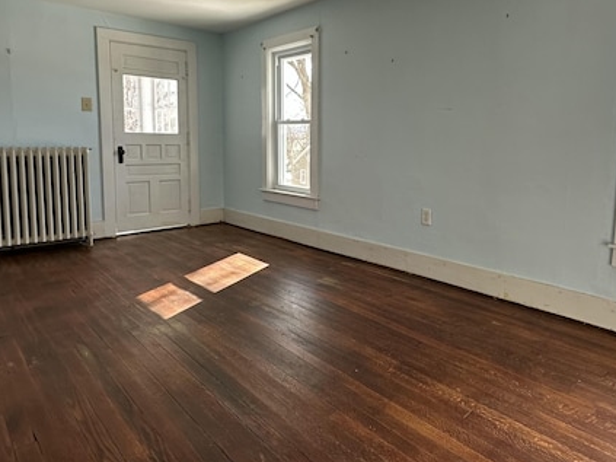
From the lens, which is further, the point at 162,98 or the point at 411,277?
the point at 162,98

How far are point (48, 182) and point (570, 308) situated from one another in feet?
15.3

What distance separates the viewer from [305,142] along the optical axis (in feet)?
15.6

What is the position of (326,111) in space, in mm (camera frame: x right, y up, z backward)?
(197, 1192, -4233)

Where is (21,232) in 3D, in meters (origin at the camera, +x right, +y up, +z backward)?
(-2.69, 0.02, -4.49)

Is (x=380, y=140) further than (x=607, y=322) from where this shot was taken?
Yes

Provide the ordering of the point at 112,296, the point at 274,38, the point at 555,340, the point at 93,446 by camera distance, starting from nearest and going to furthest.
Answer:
the point at 93,446 < the point at 555,340 < the point at 112,296 < the point at 274,38

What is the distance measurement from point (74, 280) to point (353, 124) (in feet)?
8.60

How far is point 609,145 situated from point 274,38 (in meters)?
3.61

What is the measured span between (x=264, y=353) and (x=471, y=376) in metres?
1.05

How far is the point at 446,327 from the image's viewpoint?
263 cm

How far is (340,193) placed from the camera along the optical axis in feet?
13.9

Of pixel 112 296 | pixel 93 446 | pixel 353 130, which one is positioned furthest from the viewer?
pixel 353 130

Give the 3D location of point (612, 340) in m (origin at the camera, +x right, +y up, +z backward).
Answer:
(1.73, -0.62, -2.38)

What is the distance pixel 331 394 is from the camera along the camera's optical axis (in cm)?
201

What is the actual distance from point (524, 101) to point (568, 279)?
3.84ft

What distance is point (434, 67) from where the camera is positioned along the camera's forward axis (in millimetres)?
3169

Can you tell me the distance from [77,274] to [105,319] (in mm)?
1165

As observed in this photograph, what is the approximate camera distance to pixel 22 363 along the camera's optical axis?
239 centimetres

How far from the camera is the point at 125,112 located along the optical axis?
508cm

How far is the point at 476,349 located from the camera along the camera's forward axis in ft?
7.74

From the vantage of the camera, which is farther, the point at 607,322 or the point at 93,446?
the point at 607,322

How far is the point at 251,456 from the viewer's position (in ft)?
5.46
